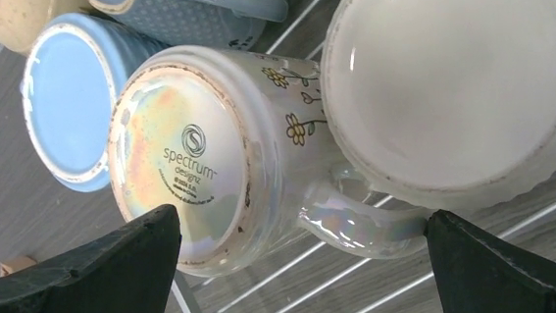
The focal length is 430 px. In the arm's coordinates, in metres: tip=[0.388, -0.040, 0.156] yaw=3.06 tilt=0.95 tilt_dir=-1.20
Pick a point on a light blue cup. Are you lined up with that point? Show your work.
Light blue cup: pixel (88, 53)
Going straight down, the gripper lands at: (302, 218)
Gap right in the picture ≈ -0.140 m
Gap up in the picture ≈ 0.075 m
Picture right, in the arm's axes = (cos(yaw), sin(yaw)) = (cos(3.06), sin(3.06)) = (-0.997, 0.082)
Picture up, in the arm's axes = (-sin(yaw), cos(yaw)) = (-0.082, -0.997)
Move = gap right × picture right + gap up × picture up = -0.140 × (-0.997, 0.082) + 0.075 × (-0.082, -0.997) = (0.133, -0.086) m
New position = tip + move = (0.388, -0.040) + (0.133, -0.086) = (0.521, -0.126) m
Distance to move = √(0.133² + (-0.086)²) = 0.158 m
Lined up (within 0.02 m)? 0.158 ≥ 0.02, so no
